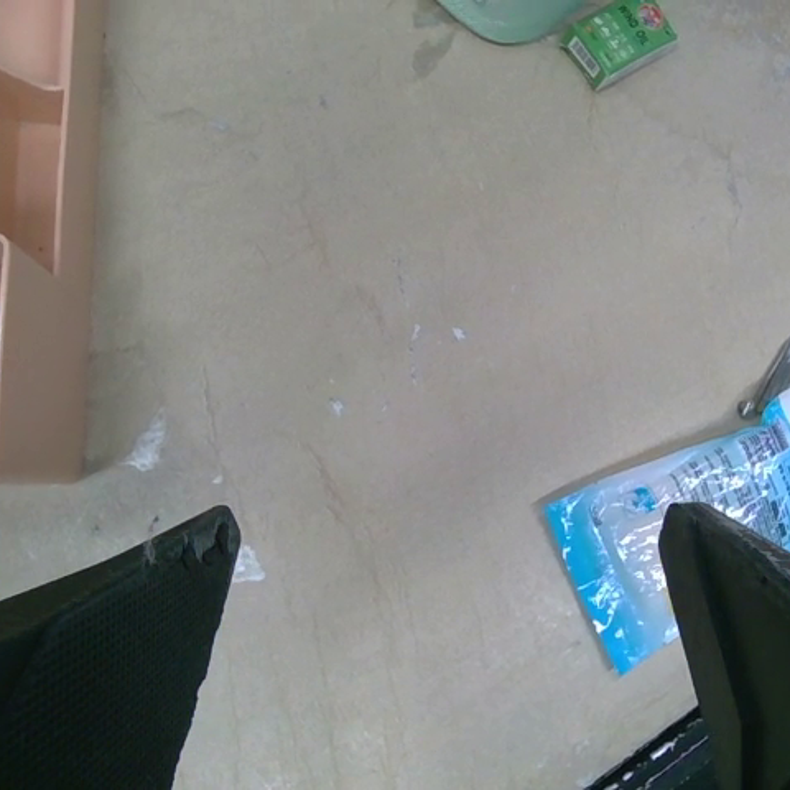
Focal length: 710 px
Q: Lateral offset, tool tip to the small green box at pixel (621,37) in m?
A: right by 0.075m
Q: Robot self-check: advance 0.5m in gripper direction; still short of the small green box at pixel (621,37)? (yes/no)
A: no
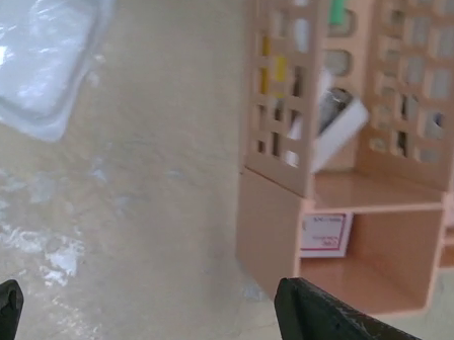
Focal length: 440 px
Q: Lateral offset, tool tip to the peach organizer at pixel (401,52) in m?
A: right by 0.134m
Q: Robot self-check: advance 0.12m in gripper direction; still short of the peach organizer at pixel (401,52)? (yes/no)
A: yes
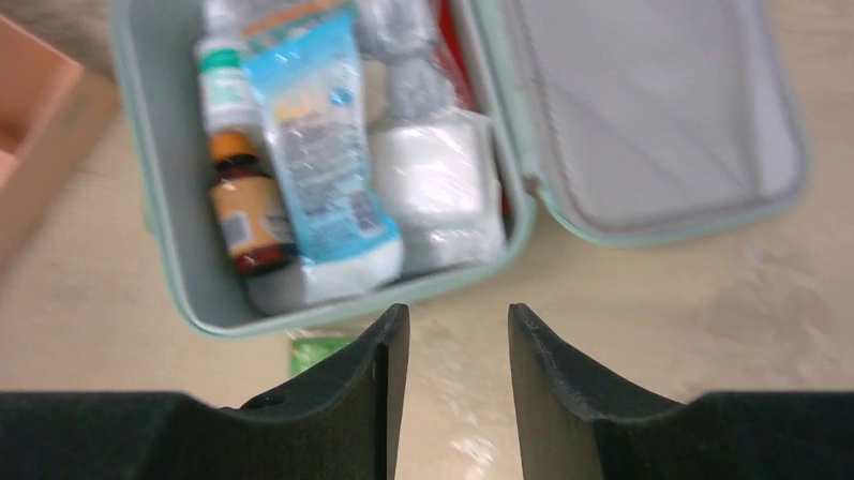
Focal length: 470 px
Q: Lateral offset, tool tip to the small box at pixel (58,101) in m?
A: left by 0.290m
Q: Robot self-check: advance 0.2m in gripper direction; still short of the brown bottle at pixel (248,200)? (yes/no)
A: no
